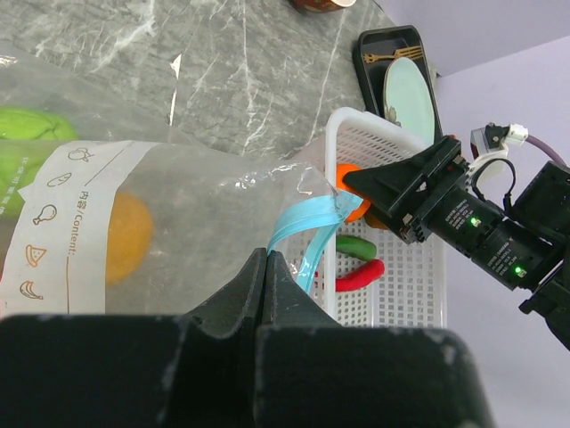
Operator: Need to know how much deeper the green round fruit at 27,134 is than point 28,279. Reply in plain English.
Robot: 0.034 m behind.
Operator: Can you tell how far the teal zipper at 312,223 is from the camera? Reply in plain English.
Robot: The depth is 0.168 m.
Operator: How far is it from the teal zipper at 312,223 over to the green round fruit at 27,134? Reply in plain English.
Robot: It comes to 0.202 m.
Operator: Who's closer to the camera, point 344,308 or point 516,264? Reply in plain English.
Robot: The nearer one is point 516,264.
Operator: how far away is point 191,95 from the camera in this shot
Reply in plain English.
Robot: Its depth is about 0.348 m.
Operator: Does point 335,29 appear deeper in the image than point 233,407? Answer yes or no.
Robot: yes
